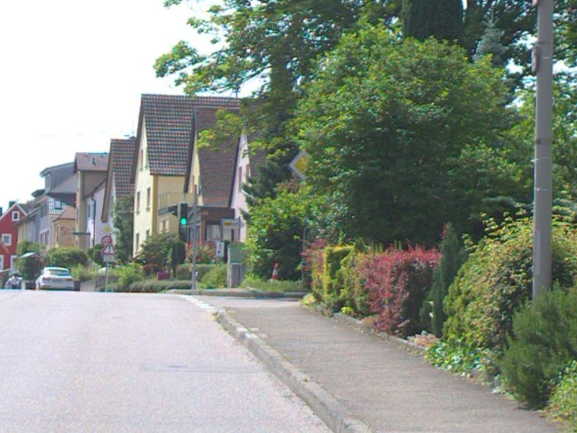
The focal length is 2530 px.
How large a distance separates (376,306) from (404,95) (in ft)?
23.2

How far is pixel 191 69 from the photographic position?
65.2 m

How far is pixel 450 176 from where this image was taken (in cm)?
3834

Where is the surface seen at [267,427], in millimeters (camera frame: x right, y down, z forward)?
(-150, 1510, 18252)

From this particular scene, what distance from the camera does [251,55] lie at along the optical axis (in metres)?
63.5

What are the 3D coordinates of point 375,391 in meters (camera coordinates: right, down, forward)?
(0.70, 1.41, 20.65)

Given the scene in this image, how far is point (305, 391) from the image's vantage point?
22.4 metres

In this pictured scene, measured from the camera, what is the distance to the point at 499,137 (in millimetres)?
38532

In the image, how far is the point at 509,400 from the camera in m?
19.4

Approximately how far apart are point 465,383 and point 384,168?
1696cm

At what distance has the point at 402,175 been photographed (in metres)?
38.3

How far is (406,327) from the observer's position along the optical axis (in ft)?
94.1

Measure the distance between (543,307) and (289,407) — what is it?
2179 millimetres

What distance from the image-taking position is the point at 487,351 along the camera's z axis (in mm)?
22271

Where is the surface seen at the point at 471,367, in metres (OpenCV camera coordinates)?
(1.62, 1.33, 22.45)
